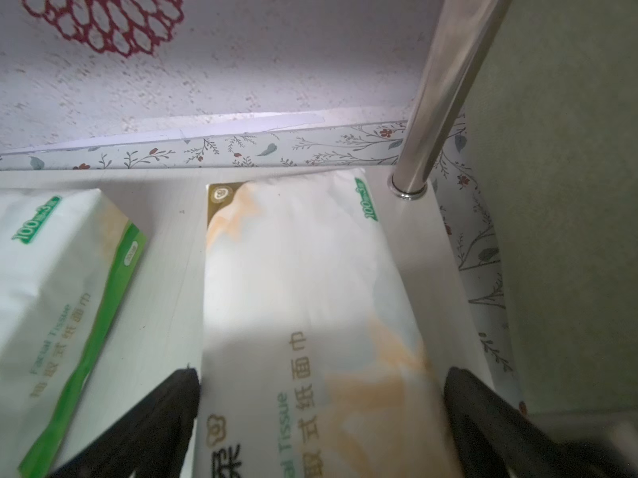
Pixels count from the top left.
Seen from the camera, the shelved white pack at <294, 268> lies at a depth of 110 mm.
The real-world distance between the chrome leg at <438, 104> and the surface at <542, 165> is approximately 60 mm.
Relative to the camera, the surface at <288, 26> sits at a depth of 297 mm.
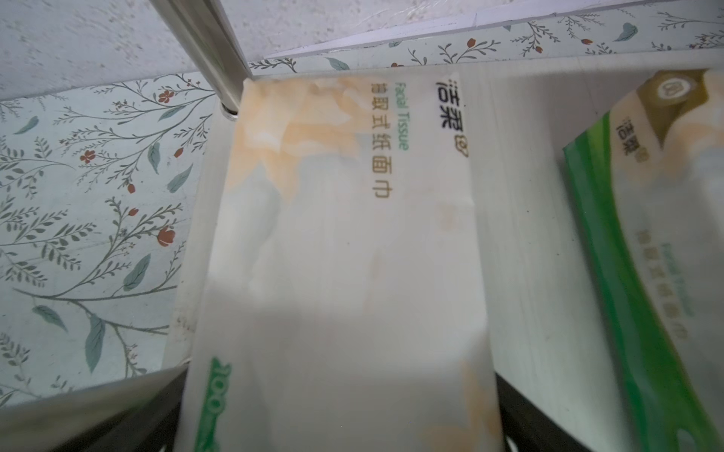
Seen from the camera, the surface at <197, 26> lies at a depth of 120 mm.
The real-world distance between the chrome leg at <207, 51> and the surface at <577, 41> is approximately 305 mm.
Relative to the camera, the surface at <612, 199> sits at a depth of 104 mm.
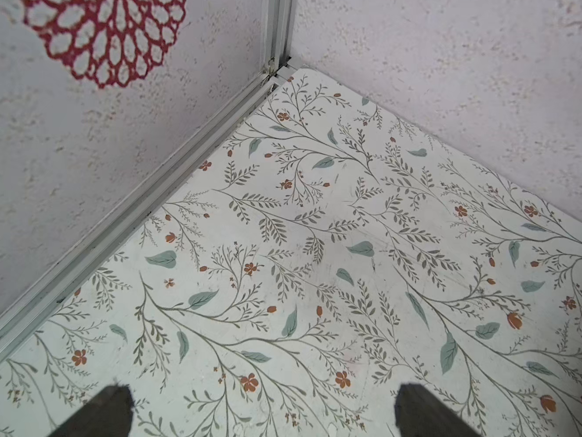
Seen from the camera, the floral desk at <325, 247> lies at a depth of 338 mm.
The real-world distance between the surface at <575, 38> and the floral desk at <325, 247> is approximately 318 mm.
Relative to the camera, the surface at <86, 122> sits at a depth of 287 mm.
